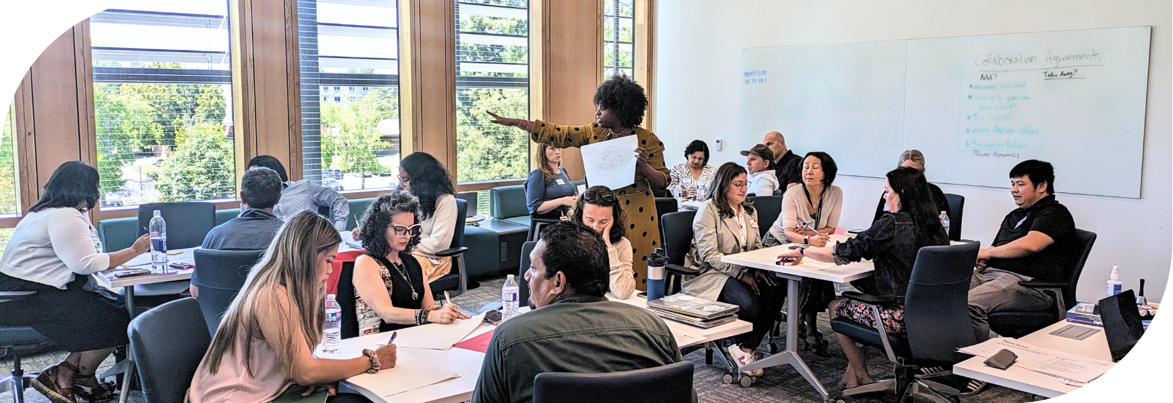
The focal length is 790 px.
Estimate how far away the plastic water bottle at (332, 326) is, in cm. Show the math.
Edges: (335, 294), (329, 356)
Actual span ≈ 23.0 cm
Span in pixels = √((335 - 329)² + (356 - 294)²) = 62 px
Depth = focal length · actual span / span in pixels = 790 · 23.0 / 62 = 293.1 cm
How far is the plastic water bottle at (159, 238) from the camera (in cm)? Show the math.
Edges: (157, 209), (159, 273)
Actual span ≈ 35.0 cm
Span in pixels = √((159 - 157)² + (273 - 209)²) = 64 px
Depth = focal length · actual span / span in pixels = 790 · 35.0 / 64 = 432.0 cm
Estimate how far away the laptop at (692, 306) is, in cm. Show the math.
Edges: (647, 302), (739, 308)
Actual span ≈ 38.9 cm
Span in pixels = √((739 - 647)² + (308 - 302)²) = 92 px
Depth = focal length · actual span / span in pixels = 790 · 38.9 / 92 = 334.0 cm
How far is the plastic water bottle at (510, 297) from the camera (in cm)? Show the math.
Edges: (510, 274), (510, 318)
Actual span ≈ 17.9 cm
Span in pixels = 318 - 274 = 44 px
Depth = focal length · actual span / span in pixels = 790 · 17.9 / 44 = 321.4 cm
